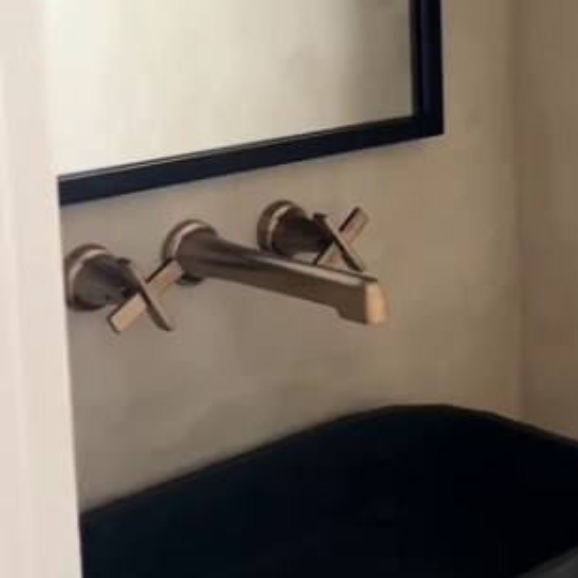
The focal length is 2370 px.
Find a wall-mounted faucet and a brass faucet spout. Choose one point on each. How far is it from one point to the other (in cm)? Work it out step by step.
Wall-mounted faucet: at (235, 267), depth ≈ 168.2 cm
Brass faucet spout: at (272, 272), depth ≈ 164.7 cm
Gap across the image ≈ 3.0 cm
Depth gap = 168.2 - 164.7 = 3.5 cm
Total distance = √(gap across the image² + depth gap²) = √(3.0² + 3.5²) = 4.6 cm
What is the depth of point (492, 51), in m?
1.998
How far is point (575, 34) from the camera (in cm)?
196.9
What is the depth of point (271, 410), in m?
1.853
